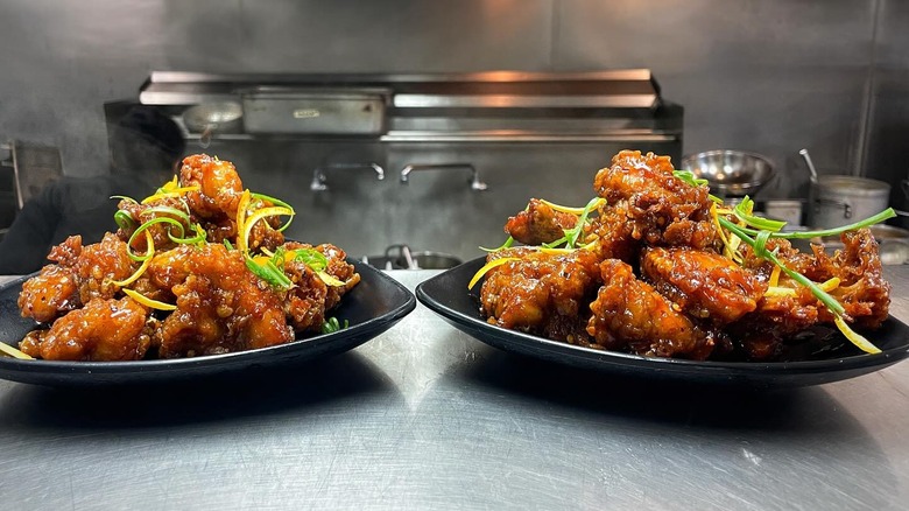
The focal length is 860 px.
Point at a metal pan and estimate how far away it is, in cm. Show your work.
Position in the image: (212, 119)
Edge pixels: (185, 125), (242, 111)
Apparent size = √((242 − 185)² + (125 − 111)²) = 59 px
Physical size ≈ 18.5 cm
Depth = focal length × physical size ÷ apparent size = 860 × 18.5 ÷ 59 = 269.7 cm
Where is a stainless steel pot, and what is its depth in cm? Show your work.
Position in the image: (846, 200)
Edge pixels: (809, 209), (889, 191)
Apparent size = √((889 − 809)² + (209 − 191)²) = 82 px
Physical size ≈ 24.8 cm
Depth = focal length × physical size ÷ apparent size = 860 × 24.8 ÷ 82 = 260.1 cm
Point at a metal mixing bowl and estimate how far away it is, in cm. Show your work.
Position in the image: (731, 170)
Edge pixels: (682, 165), (774, 175)
Apparent size = √((774 − 682)² + (175 − 165)²) = 93 px
Physical size ≈ 29.7 cm
Depth = focal length × physical size ÷ apparent size = 860 × 29.7 ÷ 93 = 274.6 cm
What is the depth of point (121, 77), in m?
2.77
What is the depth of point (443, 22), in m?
2.78
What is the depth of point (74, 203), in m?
2.71
